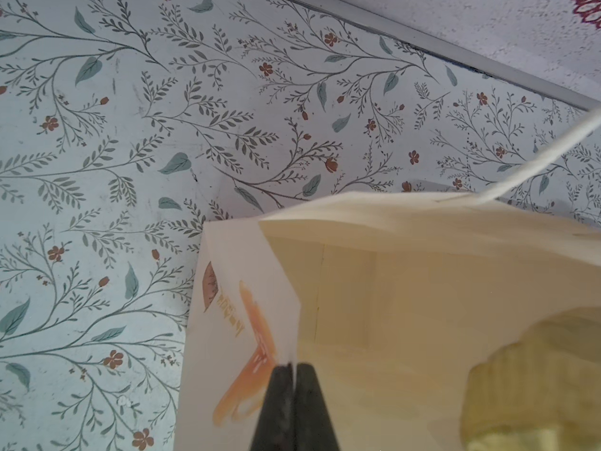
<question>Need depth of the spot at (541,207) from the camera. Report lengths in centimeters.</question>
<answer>around 48.3 cm</answer>
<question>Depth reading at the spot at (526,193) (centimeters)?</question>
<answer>around 47.5 cm</answer>
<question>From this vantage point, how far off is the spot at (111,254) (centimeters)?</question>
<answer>around 30.9 cm</answer>
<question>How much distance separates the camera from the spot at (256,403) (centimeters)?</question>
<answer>around 9.3 cm</answer>
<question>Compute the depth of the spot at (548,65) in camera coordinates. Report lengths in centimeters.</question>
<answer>around 49.6 cm</answer>
